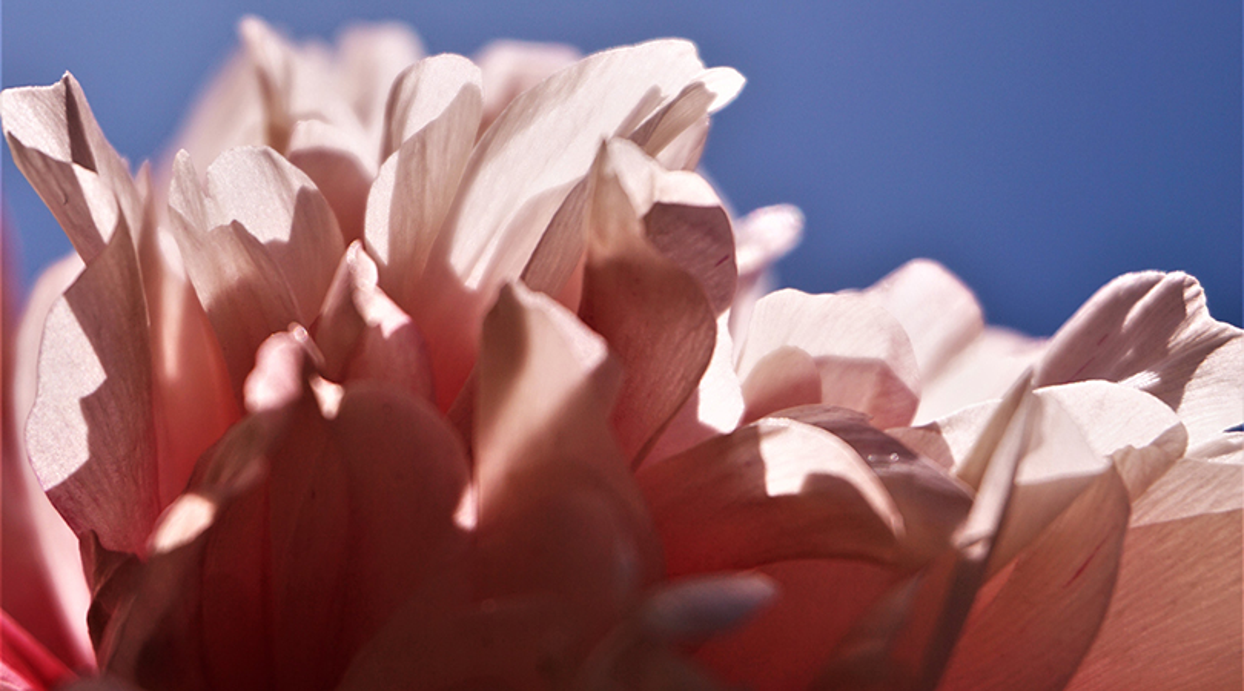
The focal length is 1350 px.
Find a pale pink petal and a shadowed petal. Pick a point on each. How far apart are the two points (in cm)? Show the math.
Pale pink petal: pixel (529, 188), depth ≈ 10.3 cm
Shadowed petal: pixel (555, 470), depth ≈ 8.6 cm
Difference across the image ≈ 2.0 cm
Depth difference = 10.3 − 8.6 = 1.7 cm
Distance = √(difference across the image² + depth difference²) = √(2.0² + 1.7²) = 2.6 cm
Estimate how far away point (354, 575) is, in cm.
9.1
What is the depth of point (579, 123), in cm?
10.2
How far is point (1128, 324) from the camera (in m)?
0.115
